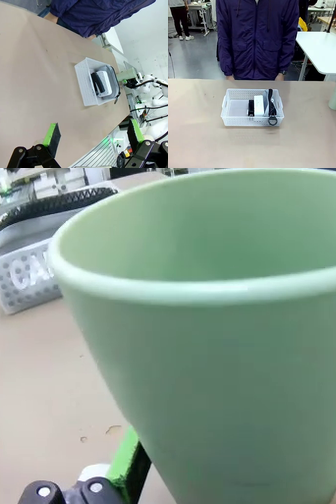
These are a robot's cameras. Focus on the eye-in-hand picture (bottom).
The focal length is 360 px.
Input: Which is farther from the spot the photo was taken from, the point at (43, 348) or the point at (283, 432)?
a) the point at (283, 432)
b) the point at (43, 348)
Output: b)
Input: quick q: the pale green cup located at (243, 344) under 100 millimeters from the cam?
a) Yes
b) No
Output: a)
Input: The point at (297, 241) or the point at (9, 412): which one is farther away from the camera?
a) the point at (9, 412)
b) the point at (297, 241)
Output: a)
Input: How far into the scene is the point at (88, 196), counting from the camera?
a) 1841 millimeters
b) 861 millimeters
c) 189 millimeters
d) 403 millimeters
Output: d)
